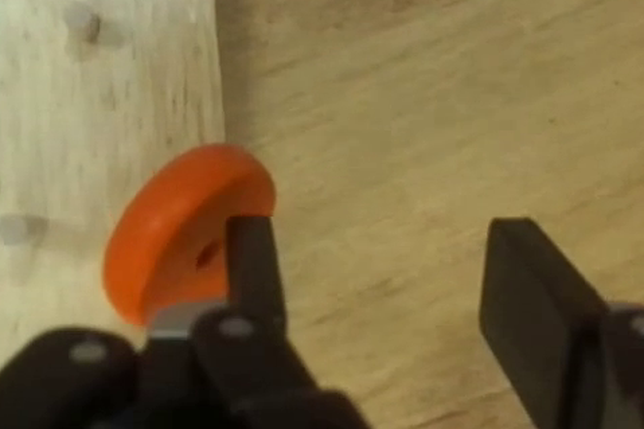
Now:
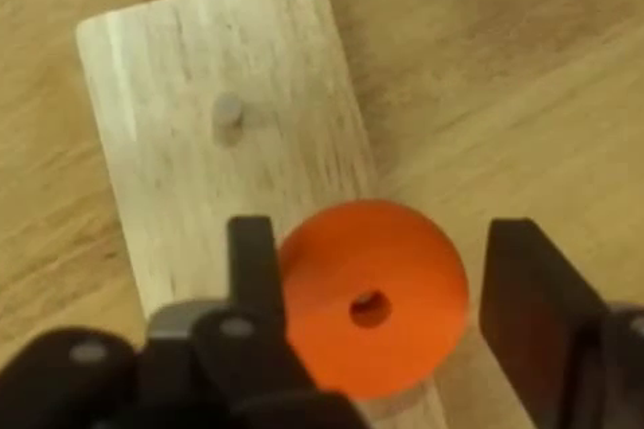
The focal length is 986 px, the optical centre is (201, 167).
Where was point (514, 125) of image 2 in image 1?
[340, 79]
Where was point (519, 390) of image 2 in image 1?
on the gripper
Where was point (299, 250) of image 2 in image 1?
moved
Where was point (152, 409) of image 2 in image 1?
on the gripper
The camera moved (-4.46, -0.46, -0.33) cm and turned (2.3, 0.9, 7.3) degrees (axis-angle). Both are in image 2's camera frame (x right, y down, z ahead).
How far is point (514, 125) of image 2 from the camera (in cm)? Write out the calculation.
In image 1: (340, 79)
Lens distortion: small
Corrected for the turn = (340, 79) rotated by (-2.3, -0.9, -7.3) degrees = (314, 103)
Parallax in x = 314 - 514 = -200 px
Pixels from centre = 314 - 201 = 113 px
Depth = (focal length * move right - pixels from centre * move ahead) / parallax = (986 * (-4.46) - 113 * (-0.33)) / (-200) = (-4397.56 - (-37.29)) / (-200) = -4360.27 / (-200) = 21.8 cm
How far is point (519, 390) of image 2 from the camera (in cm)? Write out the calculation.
In image 1: it moves with the camera, so can't triangulate
Depth by eye ≈ 15.2 cm
